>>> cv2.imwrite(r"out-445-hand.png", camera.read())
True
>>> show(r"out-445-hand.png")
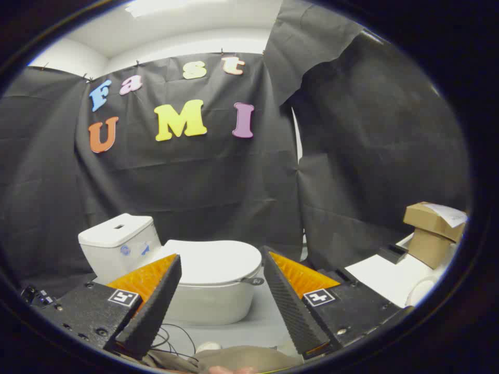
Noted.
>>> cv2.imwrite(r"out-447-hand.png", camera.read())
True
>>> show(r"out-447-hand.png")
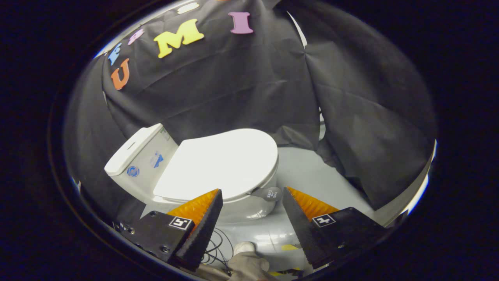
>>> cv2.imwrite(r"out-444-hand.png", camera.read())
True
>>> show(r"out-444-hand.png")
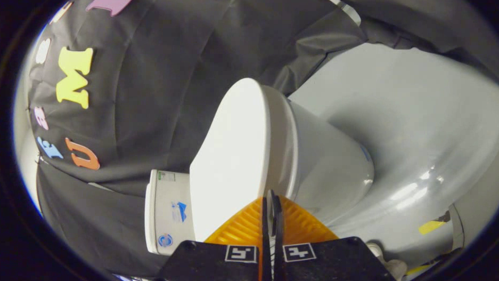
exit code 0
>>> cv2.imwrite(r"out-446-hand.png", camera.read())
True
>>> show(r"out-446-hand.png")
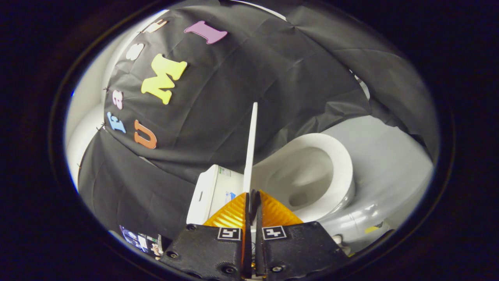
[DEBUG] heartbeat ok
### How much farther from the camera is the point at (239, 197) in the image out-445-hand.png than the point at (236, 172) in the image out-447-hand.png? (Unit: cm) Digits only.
89.3

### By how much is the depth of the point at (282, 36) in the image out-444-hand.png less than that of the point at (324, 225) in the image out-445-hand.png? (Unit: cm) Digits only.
20.0

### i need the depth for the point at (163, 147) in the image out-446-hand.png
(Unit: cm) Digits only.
105.2

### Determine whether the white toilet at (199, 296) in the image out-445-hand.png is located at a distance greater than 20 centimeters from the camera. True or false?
True.

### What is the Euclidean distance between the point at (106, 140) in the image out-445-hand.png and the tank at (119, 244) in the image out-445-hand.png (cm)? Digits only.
119.3

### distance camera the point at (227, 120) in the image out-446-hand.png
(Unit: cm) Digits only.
92.9

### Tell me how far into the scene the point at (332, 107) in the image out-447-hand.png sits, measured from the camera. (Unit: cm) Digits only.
52.9

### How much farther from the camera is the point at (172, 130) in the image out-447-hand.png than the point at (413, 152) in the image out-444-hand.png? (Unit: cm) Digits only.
72.4

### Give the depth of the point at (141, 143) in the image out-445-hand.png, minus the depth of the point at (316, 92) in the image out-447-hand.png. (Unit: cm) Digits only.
43.7

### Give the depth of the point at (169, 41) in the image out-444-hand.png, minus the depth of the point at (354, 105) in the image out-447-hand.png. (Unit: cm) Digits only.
21.7

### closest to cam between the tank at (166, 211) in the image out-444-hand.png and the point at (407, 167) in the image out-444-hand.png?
point at (407, 167) in the image out-444-hand.png

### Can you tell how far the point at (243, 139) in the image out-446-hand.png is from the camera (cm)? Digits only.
106.0

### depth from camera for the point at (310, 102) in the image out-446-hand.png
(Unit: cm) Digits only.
79.9

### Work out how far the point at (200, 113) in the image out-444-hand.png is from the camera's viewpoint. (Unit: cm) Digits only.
94.9

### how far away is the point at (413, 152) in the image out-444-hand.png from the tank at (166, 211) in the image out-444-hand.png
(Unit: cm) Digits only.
73.7

